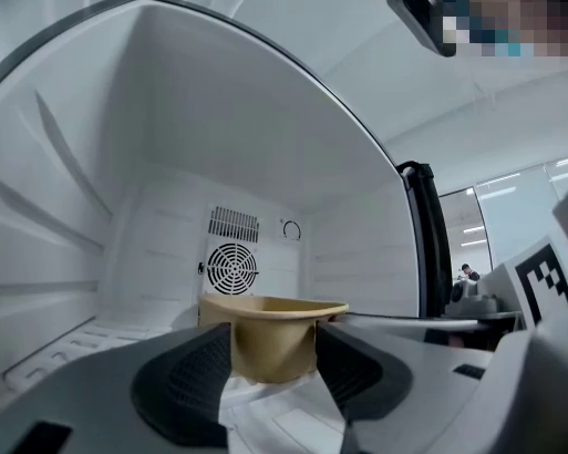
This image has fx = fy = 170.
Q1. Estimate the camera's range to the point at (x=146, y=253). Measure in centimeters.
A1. around 17.8 centimeters

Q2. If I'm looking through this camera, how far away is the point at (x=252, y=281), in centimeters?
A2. around 26.6 centimeters

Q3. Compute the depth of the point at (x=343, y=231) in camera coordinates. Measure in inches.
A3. around 12.0 inches

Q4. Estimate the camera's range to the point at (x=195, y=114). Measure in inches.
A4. around 5.8 inches

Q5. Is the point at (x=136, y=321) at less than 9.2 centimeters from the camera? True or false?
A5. false

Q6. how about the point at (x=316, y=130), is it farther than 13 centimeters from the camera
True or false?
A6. true

